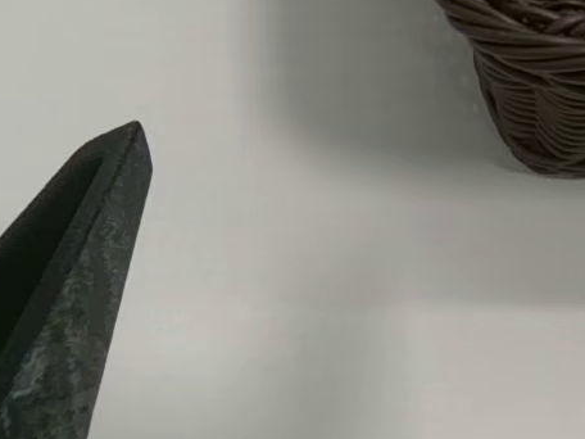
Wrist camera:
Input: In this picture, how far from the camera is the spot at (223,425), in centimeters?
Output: 24.3 centimeters.
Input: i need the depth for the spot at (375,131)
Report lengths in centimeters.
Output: 29.6 centimeters.
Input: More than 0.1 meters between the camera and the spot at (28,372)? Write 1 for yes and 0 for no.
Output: 0
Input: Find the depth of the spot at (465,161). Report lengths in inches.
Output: 11.2 inches.
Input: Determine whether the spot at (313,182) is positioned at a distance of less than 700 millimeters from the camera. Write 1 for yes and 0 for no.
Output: 1
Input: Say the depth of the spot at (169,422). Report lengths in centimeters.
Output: 24.5 centimeters.
